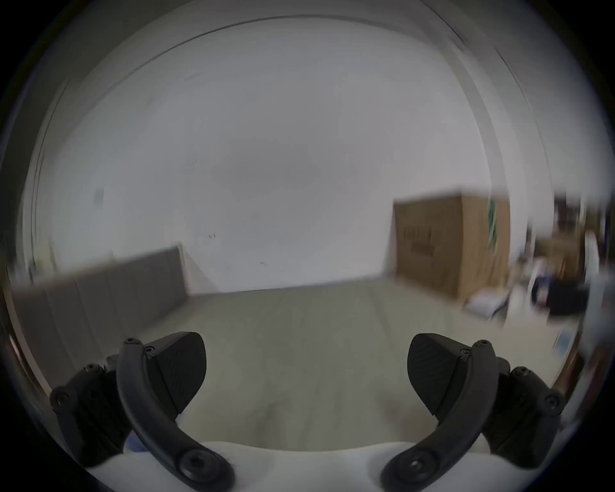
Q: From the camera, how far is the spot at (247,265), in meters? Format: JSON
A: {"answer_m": 1.148}
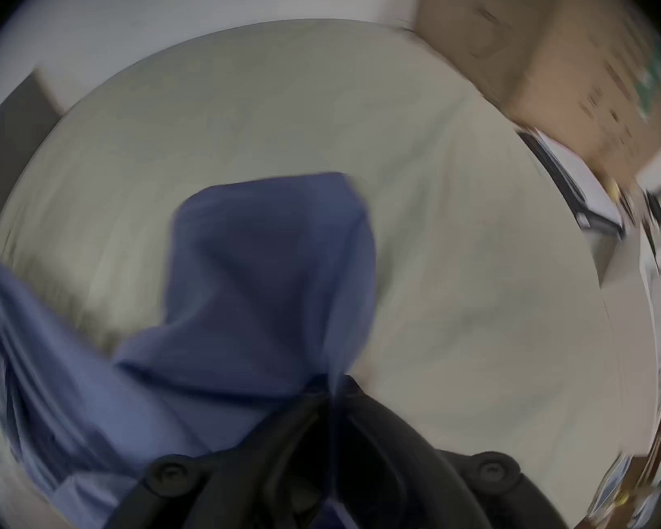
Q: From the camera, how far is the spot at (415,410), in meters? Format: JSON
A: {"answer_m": 0.098}
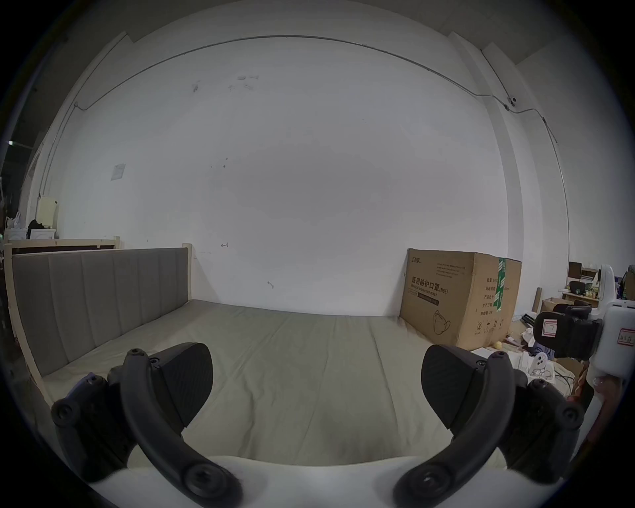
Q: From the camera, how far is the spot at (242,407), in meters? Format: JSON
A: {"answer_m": 0.354}
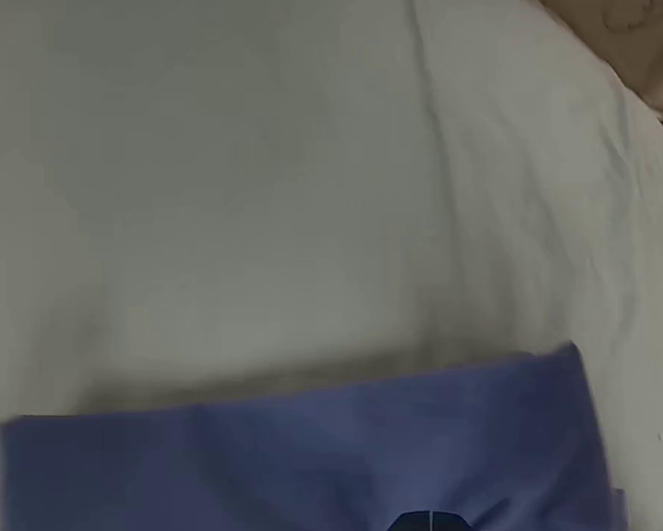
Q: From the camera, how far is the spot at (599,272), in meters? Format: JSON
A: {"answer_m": 0.250}
